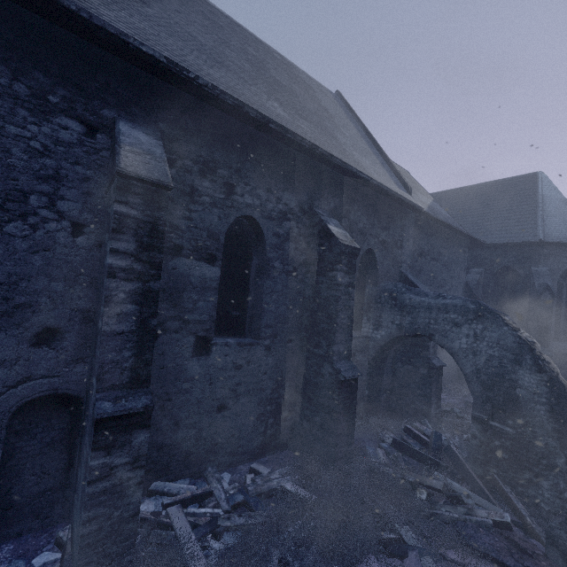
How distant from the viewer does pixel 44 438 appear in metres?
4.08

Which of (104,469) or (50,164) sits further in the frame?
(50,164)

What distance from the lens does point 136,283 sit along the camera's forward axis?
3658 mm

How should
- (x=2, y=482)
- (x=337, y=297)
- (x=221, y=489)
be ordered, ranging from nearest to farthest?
(x=2, y=482), (x=221, y=489), (x=337, y=297)

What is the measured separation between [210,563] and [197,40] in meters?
9.78

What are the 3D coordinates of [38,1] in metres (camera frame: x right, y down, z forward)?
(-3.08, -3.55, 3.57)

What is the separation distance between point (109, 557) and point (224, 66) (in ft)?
29.3

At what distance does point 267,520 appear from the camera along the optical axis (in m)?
4.33

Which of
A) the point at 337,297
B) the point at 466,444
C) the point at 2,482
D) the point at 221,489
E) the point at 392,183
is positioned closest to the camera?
the point at 2,482

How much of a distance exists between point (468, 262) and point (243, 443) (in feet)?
51.8

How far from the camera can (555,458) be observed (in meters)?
5.04

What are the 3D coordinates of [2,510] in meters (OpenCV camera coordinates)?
(-3.80, 3.07, 3.83)

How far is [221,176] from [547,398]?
7.45 m

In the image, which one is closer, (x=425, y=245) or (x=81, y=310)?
(x=81, y=310)

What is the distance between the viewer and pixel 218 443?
5746mm

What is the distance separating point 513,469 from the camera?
5.51m

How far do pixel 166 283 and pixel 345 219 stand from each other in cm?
510

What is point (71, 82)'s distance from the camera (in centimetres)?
414

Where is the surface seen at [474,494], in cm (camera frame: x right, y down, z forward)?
(359, 397, 533)

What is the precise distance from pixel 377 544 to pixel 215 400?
3.52 meters

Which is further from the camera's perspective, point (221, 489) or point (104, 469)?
point (221, 489)

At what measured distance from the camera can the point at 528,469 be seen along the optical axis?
5.33 metres

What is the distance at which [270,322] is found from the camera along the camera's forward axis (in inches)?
254
